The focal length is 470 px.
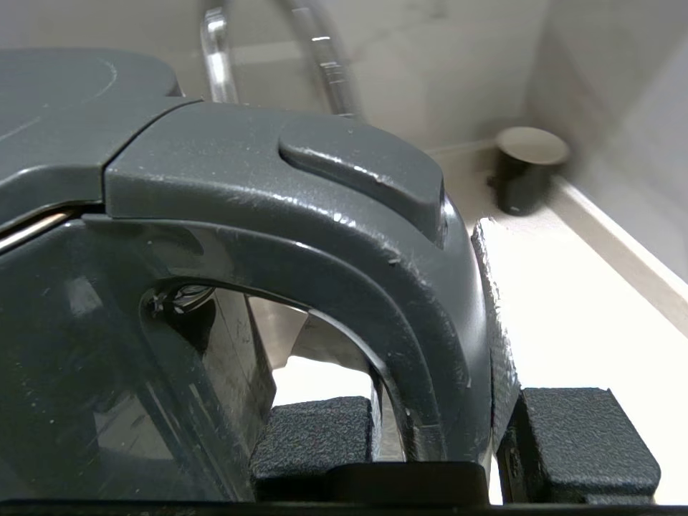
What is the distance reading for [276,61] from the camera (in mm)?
518

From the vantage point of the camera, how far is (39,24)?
0.437 meters

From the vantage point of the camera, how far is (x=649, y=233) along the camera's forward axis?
520 mm

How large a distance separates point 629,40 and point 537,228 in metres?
0.248

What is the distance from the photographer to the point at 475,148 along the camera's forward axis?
0.706 m

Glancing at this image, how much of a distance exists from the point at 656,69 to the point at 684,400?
347mm

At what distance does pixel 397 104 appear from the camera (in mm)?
616

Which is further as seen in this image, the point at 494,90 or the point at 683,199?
the point at 494,90

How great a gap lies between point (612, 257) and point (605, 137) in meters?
0.151

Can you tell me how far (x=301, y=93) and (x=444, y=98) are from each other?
0.678ft

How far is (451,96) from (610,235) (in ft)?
0.924

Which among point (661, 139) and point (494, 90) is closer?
point (661, 139)

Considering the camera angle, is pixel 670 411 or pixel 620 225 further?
pixel 620 225

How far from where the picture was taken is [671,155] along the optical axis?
47.2 cm

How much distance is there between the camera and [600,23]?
52.1 centimetres

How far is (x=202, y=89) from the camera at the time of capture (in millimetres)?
510

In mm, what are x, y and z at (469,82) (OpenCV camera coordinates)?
(175, -242, 632)

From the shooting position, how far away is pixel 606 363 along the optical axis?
46.7cm

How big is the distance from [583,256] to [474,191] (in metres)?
0.184

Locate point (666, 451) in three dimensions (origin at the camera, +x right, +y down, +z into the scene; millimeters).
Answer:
(297, 179, 397)

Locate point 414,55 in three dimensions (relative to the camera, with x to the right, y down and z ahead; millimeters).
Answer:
(89, -253, 577)
